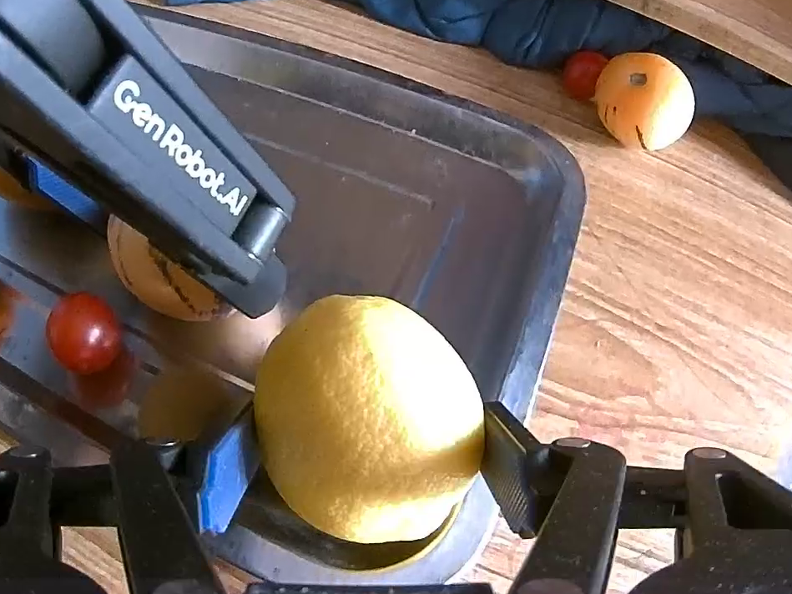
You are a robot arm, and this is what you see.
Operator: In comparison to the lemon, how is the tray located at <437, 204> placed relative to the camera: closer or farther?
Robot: Farther
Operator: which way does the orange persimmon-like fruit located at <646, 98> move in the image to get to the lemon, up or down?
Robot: Down
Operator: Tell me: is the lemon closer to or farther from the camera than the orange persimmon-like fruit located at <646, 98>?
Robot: Closer
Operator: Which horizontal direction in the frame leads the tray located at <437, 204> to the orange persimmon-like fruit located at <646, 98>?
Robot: Right
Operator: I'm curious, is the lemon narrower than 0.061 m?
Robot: Yes
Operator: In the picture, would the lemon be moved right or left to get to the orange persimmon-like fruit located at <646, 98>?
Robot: Right
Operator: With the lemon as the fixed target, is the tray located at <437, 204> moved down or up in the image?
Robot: Down
